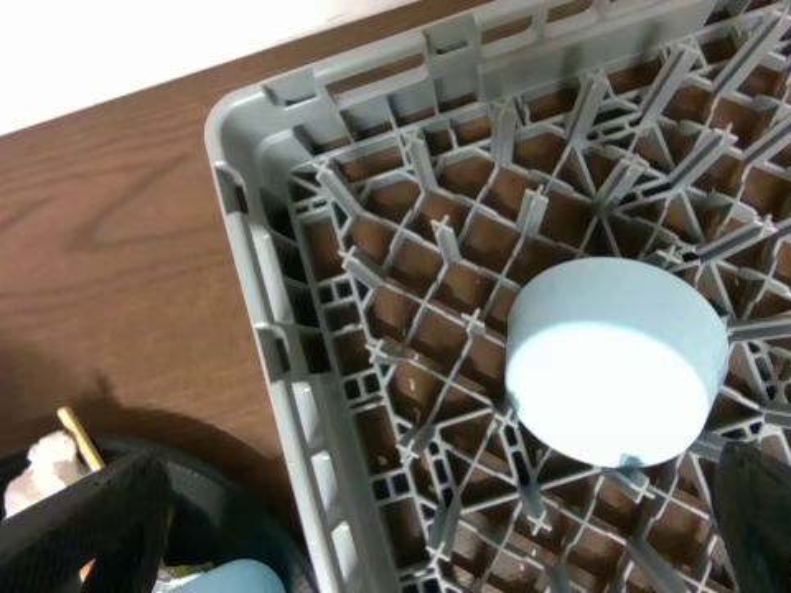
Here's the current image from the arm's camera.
I need to move sideways to line up with the white bowl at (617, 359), and the move is 8.1 cm right.
In this image, the depth of the white bowl is roughly 24.9 cm.
